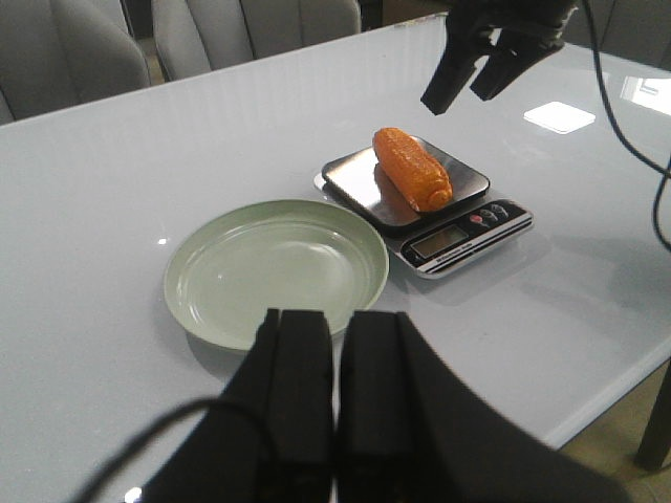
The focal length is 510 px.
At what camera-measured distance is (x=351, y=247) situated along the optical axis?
49.4 cm

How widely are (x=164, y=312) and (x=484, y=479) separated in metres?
0.43

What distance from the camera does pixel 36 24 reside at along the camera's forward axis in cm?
96.3

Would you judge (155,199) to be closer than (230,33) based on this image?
Yes

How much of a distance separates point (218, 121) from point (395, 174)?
357 mm

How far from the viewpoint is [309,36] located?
1.22 m

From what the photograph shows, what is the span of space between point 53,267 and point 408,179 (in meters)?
0.36

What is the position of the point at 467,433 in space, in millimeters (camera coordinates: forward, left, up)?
(70, -18, -28)

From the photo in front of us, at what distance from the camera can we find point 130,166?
0.66 metres

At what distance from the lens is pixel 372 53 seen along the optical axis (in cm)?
94.2

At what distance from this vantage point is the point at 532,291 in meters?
0.46

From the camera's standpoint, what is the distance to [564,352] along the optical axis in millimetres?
403

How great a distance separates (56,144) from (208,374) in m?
0.49

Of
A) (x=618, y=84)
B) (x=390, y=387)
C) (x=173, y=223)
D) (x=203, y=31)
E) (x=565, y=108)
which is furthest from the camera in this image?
(x=203, y=31)

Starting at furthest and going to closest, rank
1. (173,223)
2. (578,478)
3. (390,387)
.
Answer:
(173,223)
(390,387)
(578,478)

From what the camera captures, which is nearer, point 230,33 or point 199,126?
point 199,126

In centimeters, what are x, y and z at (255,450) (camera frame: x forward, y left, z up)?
(6.8, 1.1, -2.9)

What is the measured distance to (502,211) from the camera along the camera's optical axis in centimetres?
51.2

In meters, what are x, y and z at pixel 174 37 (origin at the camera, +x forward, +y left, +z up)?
(1.051, 0.328, 0.387)

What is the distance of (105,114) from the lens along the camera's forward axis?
31.11 inches

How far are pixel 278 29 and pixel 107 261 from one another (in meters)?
0.86

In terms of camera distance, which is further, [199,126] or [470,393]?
[199,126]

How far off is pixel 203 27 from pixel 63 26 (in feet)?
0.91
